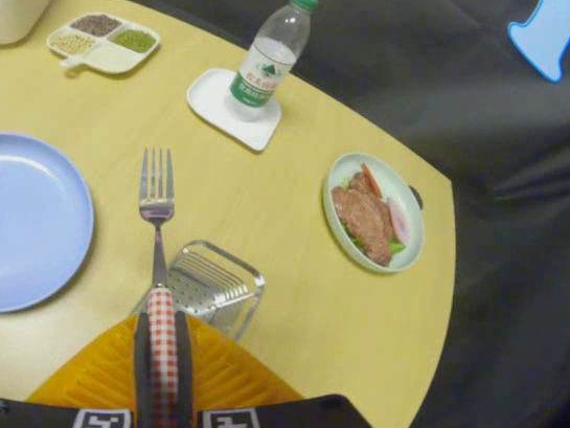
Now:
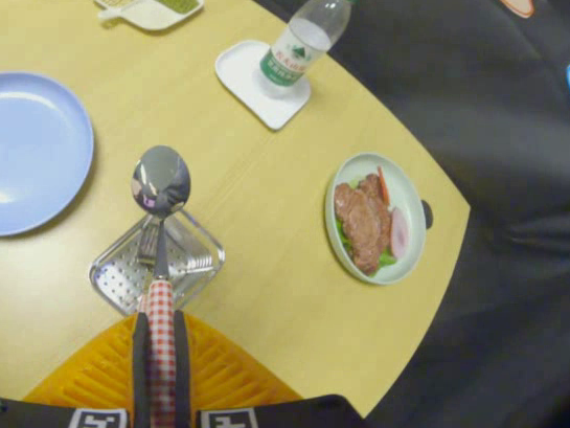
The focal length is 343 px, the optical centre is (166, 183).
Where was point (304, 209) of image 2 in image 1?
[307, 219]
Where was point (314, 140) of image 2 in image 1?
[297, 154]
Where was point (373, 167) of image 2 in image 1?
[358, 166]
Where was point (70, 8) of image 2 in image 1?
[28, 62]
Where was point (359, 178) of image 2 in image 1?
[348, 179]
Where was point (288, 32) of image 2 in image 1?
[254, 53]
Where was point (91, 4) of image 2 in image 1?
[49, 55]
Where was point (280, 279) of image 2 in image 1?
[307, 292]
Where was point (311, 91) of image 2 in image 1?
[281, 108]
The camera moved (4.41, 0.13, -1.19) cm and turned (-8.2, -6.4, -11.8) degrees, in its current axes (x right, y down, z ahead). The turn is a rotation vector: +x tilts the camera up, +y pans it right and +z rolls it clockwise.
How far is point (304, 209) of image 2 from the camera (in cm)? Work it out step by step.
Match in image 1: (307, 219)
Lens distortion: too large to triangulate
Depth ≈ 41.0 cm
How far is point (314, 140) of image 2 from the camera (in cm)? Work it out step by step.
Match in image 1: (297, 154)
Lens distortion: too large to triangulate
Depth ≈ 45.0 cm
